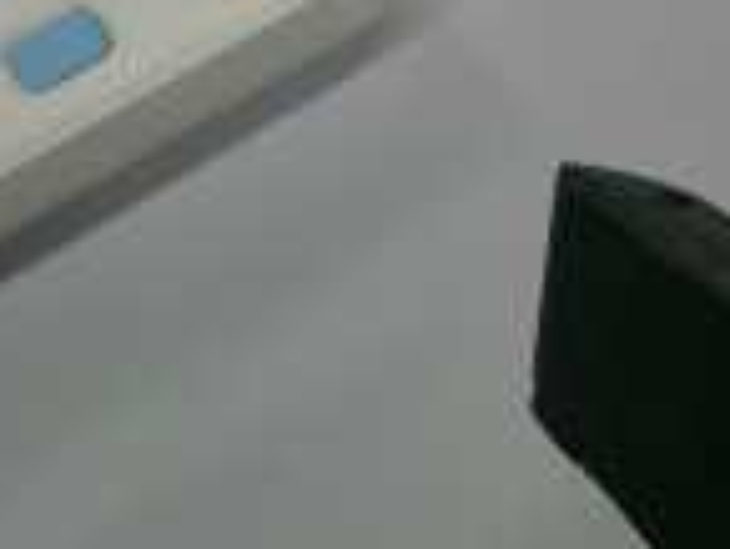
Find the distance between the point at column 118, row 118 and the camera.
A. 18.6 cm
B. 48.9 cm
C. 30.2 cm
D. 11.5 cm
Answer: A
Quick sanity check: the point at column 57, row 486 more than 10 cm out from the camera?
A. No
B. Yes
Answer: B
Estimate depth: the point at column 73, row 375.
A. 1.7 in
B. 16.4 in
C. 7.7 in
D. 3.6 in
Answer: C
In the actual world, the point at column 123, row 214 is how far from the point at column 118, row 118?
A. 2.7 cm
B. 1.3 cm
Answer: A
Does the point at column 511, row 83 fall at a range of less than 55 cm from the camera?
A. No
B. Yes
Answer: B
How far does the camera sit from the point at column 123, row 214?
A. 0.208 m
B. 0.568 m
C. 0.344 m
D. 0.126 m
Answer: A
